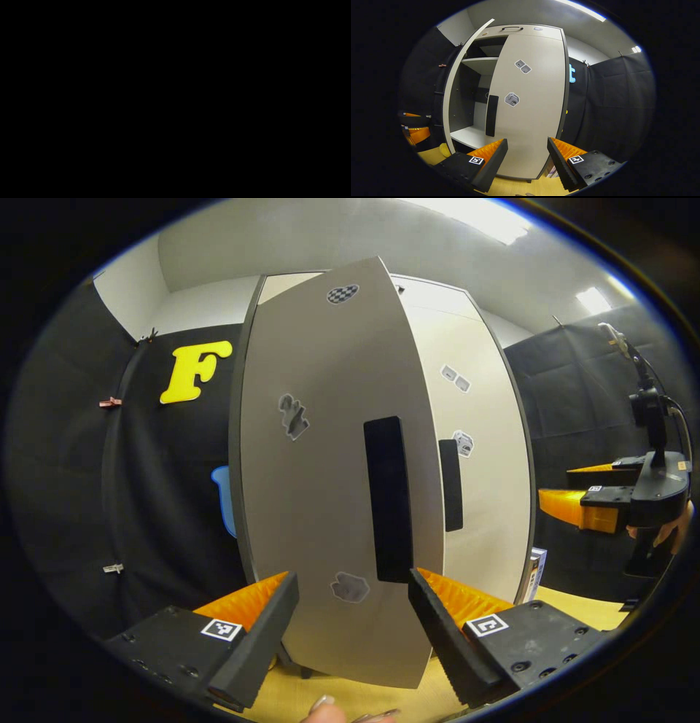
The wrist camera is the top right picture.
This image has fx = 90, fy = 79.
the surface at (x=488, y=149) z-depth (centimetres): 9.6
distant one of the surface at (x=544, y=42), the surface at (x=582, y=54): surface at (x=582, y=54)
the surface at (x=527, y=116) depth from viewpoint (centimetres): 25.6
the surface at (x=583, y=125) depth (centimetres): 83.3
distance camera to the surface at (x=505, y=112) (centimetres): 25.5
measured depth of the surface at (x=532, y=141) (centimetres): 25.3
